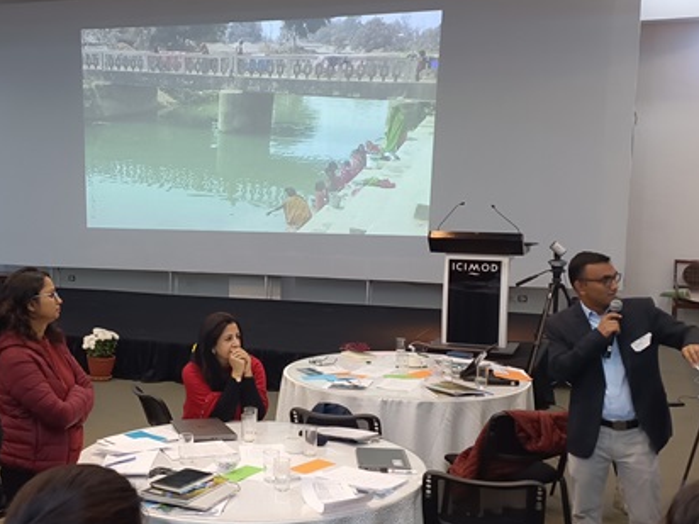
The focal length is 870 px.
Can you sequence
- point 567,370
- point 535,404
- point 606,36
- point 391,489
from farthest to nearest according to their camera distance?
point 606,36 > point 535,404 > point 567,370 > point 391,489

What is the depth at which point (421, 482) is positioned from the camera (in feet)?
10.2

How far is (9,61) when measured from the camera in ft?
34.2

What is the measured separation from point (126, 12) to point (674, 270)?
6737 mm

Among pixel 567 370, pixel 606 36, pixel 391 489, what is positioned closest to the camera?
pixel 391 489

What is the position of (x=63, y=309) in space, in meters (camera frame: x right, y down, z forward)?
(-3.11, 0.52, 9.21)

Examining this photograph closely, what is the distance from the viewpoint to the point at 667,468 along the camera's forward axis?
5706mm

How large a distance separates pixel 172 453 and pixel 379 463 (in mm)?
778

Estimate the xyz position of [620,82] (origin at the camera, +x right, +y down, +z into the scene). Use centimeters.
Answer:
(252, -170, 878)

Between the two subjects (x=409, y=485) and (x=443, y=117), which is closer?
(x=409, y=485)

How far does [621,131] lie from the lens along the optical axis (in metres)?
8.83

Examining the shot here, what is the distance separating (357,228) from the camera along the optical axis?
9.51m

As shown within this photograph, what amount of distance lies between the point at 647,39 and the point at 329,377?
6747mm

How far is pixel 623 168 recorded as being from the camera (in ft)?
29.1

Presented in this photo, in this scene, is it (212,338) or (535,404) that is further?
(535,404)

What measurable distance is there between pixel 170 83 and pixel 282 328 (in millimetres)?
3419

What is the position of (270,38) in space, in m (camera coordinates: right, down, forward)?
(-0.88, -2.46, 9.65)

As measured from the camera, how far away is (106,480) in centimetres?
123

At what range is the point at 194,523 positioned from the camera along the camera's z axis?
2.62m

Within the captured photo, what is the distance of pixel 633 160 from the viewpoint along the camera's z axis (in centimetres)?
995

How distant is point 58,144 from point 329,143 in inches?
135

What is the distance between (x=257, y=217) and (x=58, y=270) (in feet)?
9.52
